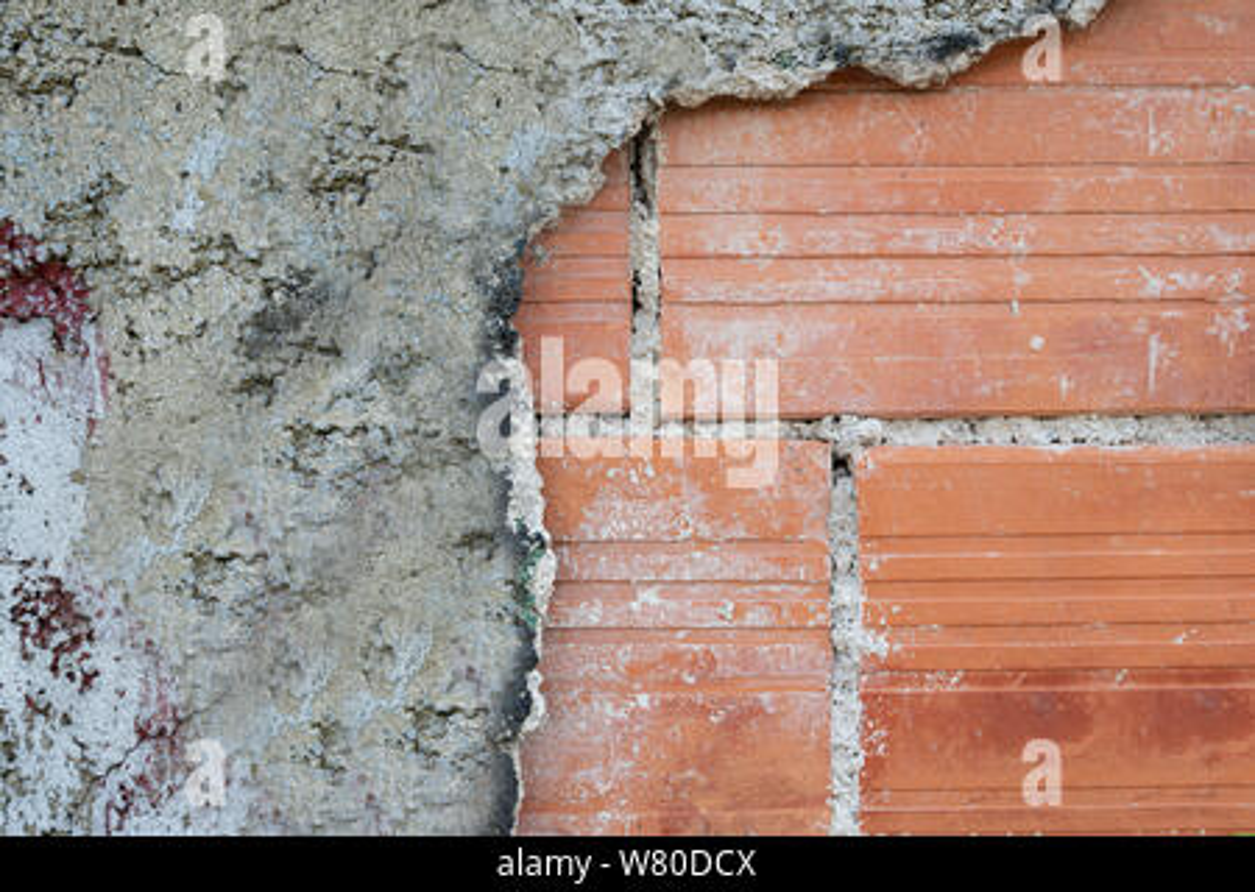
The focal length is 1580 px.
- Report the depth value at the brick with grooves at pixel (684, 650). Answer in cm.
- 77.6cm
